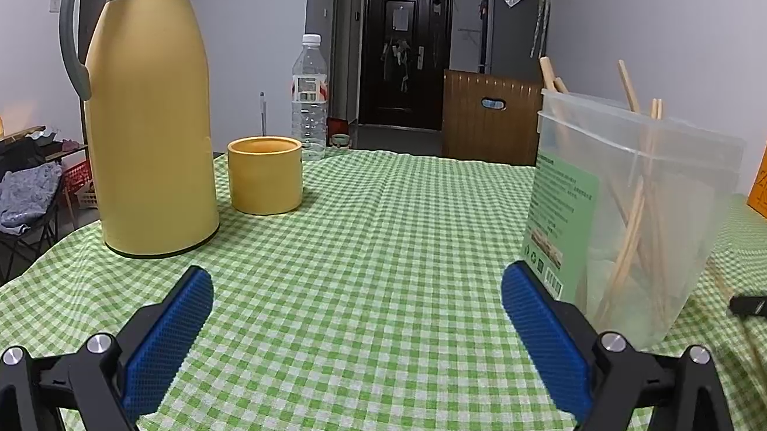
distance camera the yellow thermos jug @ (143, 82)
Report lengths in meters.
0.265
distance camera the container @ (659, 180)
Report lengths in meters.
0.150
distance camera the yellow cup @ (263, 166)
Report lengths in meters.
0.408
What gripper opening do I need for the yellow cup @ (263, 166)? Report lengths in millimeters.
90
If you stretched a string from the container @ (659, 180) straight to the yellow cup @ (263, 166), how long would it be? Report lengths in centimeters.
38.0
